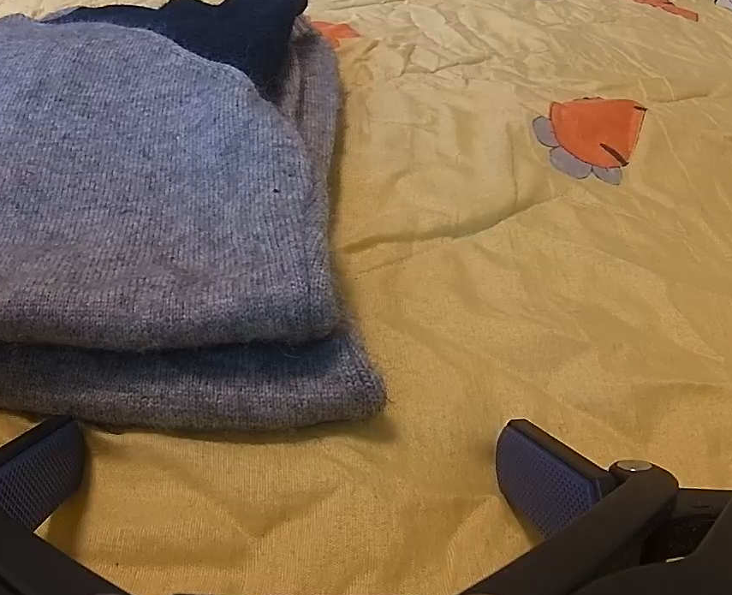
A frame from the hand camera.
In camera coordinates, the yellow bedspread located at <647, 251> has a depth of 8.6 in.
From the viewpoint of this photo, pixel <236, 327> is 5.6 in away.
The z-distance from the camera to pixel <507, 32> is 16.0 in.
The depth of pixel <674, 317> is 7.5 in.
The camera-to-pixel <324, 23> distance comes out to 15.3 in.
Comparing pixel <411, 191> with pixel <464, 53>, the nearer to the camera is pixel <411, 191>.
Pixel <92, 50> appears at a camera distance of 8.6 in.
